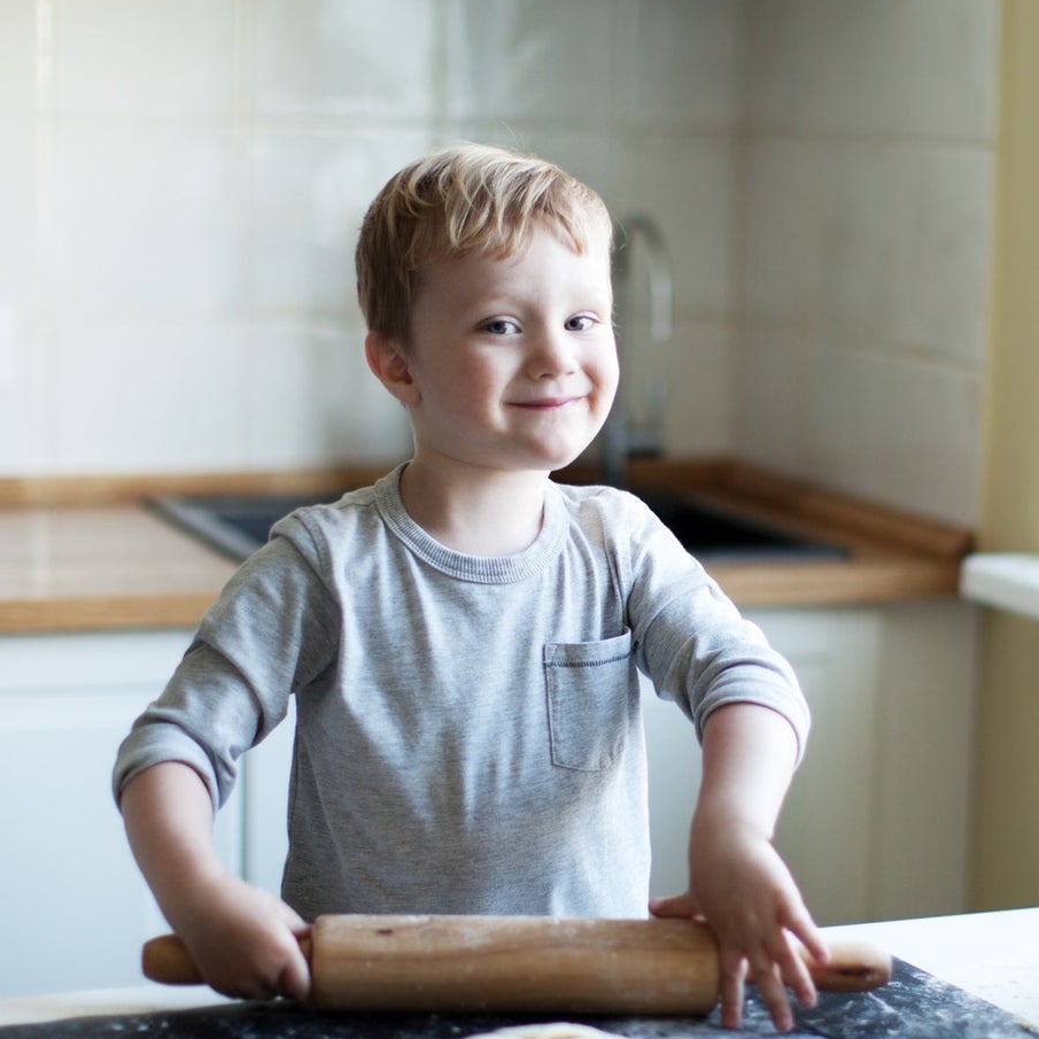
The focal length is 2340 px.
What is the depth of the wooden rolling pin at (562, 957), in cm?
107.9
